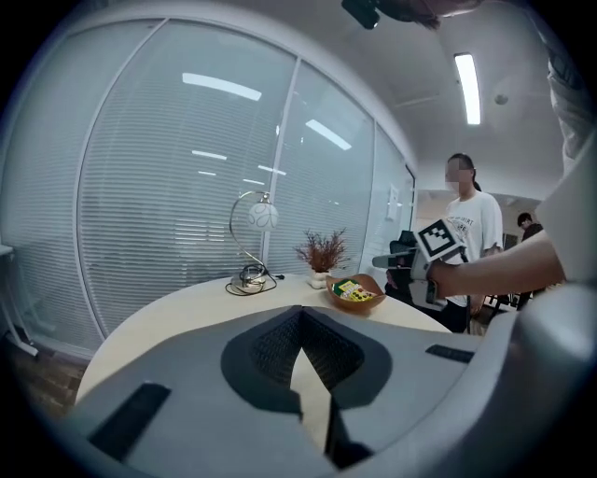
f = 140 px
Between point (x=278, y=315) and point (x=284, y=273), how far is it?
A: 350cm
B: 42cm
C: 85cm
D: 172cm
C
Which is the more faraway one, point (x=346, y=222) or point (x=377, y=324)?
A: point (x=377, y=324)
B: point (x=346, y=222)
B
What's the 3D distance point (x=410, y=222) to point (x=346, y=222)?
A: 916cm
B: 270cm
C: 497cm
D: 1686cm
B
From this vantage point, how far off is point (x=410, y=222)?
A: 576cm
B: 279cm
B
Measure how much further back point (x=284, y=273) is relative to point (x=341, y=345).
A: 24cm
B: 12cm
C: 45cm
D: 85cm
D
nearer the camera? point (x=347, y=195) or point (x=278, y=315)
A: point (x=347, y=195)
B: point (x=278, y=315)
B
